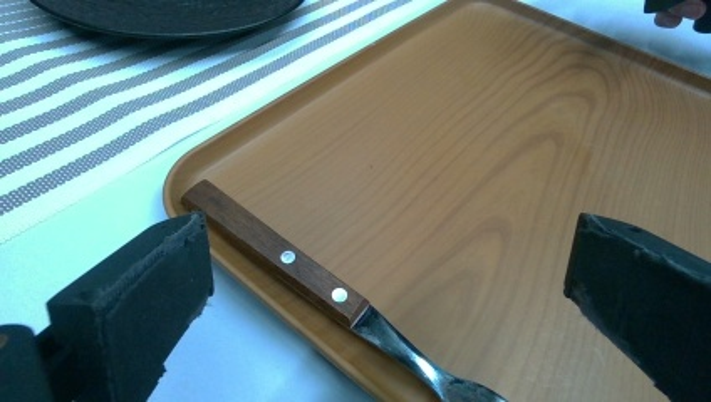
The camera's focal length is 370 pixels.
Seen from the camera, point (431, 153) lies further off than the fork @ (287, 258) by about 0.067 metres.
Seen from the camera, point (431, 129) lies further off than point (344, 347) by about 0.090 metres.
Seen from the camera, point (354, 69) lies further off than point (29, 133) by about 0.066 metres.
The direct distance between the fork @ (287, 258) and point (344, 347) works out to 0.042 metres.
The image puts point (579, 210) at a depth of 0.206 metres.
